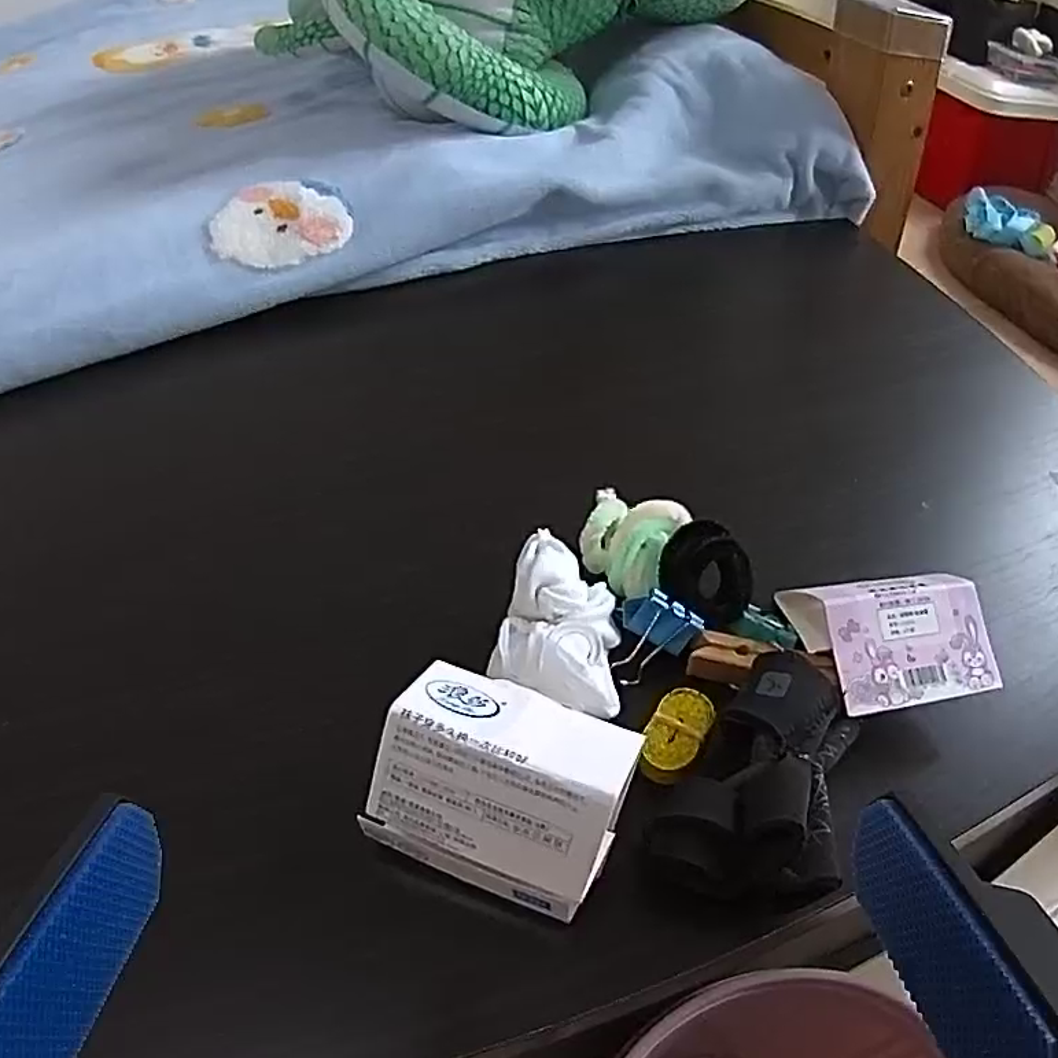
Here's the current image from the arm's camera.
> If the rule is 'grab the white paper sock package at pixel (501, 785) unless it is closer to the camera than the green plush dragon at pixel (464, 18)', should the white paper sock package at pixel (501, 785) be grabbed?
no
> If the photo were read like a map with north at the top, which of the green plush dragon at pixel (464, 18) or the white paper sock package at pixel (501, 785) would be further south?
the white paper sock package
> With y growing downward, would a filter keeping objects whose y is greater than the y of the white paper sock package at pixel (501, 785) keep the green plush dragon at pixel (464, 18)?
no
